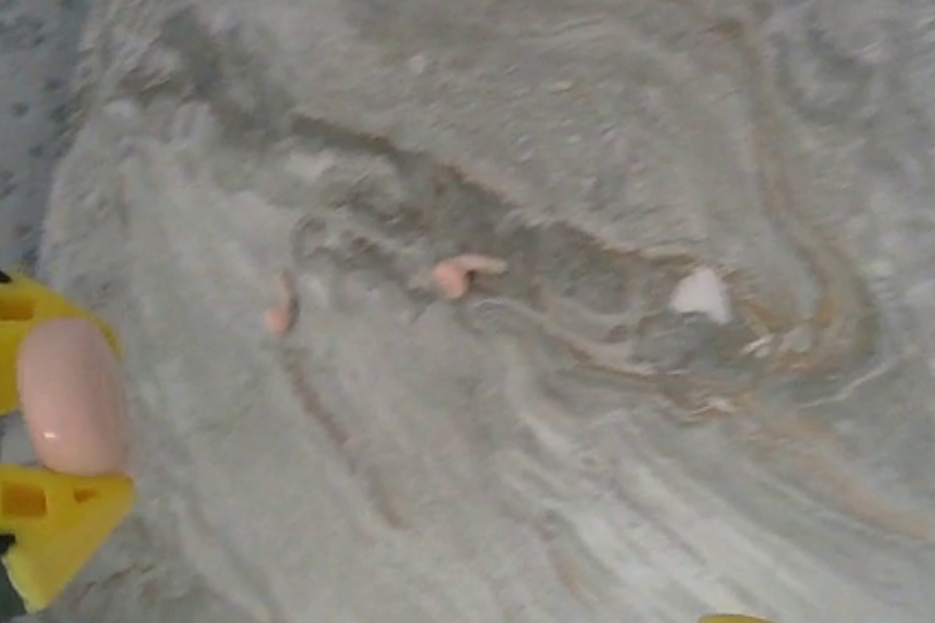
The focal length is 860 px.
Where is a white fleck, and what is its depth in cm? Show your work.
Position in the image: (704, 294)
Edge pixels: (676, 286), (729, 298)
Apparent span = sqrt((729 - 676)**2 + (298 - 286)**2) = 54 px
Physical span ~ 1.9 cm
Distance = focal length * physical span / apparent span = 860 * 1.9 / 54 = 30.3 cm
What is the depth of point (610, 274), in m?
0.310
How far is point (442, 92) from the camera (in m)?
0.374
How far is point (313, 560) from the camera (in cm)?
40.2
